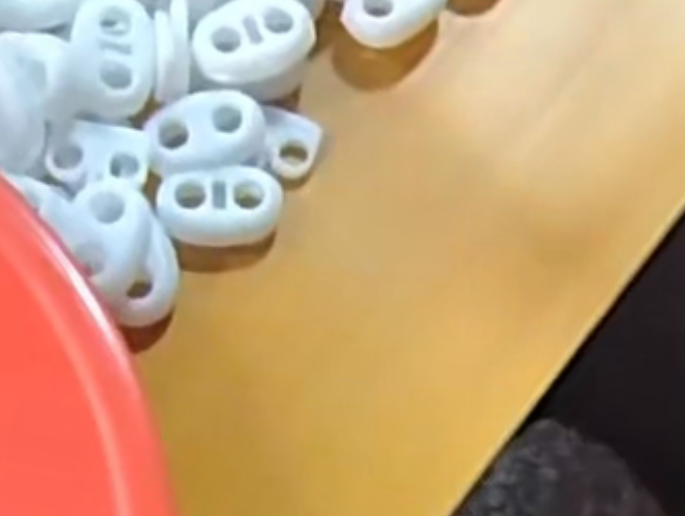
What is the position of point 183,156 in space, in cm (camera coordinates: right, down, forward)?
(-2.8, -1.8, 24.6)

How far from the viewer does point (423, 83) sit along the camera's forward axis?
26.5 centimetres

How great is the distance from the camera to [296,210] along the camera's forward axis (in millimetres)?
251

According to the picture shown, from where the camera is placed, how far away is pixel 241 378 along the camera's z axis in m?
0.239

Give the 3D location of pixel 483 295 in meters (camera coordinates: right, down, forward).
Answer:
(0.025, 0.007, 0.247)

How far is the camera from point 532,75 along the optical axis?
267mm

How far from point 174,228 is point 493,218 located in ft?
0.190

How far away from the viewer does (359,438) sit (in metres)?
0.236

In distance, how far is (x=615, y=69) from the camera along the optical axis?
0.269m

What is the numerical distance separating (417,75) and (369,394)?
0.212ft

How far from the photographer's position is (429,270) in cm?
24.9

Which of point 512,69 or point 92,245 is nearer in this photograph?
point 92,245

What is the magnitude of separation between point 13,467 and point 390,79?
102 millimetres

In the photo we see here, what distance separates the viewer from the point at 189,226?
0.799ft

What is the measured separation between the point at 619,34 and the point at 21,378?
5.24 inches

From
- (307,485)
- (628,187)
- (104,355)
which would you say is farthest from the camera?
(628,187)

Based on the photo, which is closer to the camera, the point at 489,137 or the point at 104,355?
the point at 104,355

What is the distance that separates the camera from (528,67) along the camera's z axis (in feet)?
0.880

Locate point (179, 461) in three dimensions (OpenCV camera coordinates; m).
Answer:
(-0.028, 0.034, 0.233)

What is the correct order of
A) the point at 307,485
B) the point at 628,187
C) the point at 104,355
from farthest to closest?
1. the point at 628,187
2. the point at 307,485
3. the point at 104,355

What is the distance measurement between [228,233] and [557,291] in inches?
2.34

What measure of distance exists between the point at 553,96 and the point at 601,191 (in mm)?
22

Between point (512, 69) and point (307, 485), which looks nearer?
point (307, 485)
